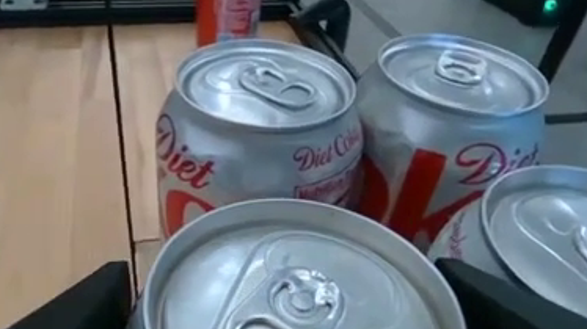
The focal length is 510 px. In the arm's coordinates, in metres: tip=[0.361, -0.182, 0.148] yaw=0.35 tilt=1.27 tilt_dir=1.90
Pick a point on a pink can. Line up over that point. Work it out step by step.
Pink can: at (295, 321)
Where the gripper would land: (279, 289)
Offset right in the picture ≈ -0.001 m
Offset up in the picture ≈ -0.020 m
Picture right, in the arm's axes = (cos(yaw), sin(yaw)) = (cos(0.35), sin(0.35)) = (0.939, 0.343)
Picture up, in the arm's axes = (-sin(yaw), cos(yaw)) = (-0.343, 0.939)
Move = offset right × picture right + offset up × picture up = -0.001 × (0.939, 0.343) + (-0.020) × (-0.343, 0.939) = (0.006, -0.019) m
Target = tip + move = (0.361, -0.182) + (0.006, -0.019) = (0.367, -0.201) m
Distance to move = √(0.006² + (-0.019)²) = 0.01992 m
Lined up already (within 0.02 m)? 0.01992 < 0.02, so yes
